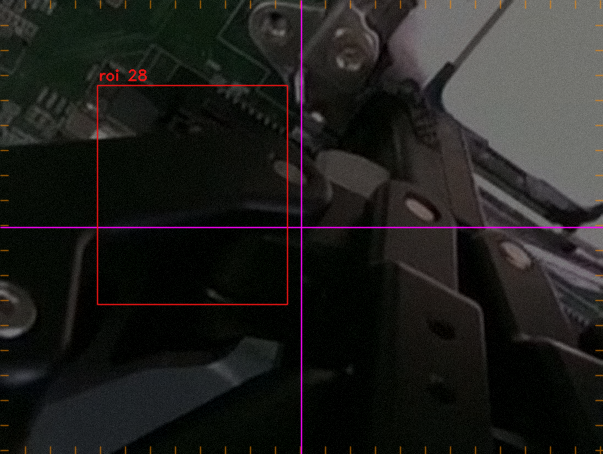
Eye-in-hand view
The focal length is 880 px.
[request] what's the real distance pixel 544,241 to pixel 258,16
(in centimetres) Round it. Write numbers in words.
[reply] Seven centimetres
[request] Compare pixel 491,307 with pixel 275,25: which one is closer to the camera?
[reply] Pixel 491,307
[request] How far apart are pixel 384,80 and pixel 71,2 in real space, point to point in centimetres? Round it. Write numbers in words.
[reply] Six centimetres
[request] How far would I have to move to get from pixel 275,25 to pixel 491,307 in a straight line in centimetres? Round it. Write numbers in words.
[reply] Seven centimetres
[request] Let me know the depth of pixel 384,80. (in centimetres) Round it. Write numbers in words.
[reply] Fifteen centimetres
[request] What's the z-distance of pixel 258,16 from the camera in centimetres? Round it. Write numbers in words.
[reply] Fifteen centimetres
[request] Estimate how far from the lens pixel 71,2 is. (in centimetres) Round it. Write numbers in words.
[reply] Fifteen centimetres
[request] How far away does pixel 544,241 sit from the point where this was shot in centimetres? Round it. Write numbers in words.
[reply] Seventeen centimetres
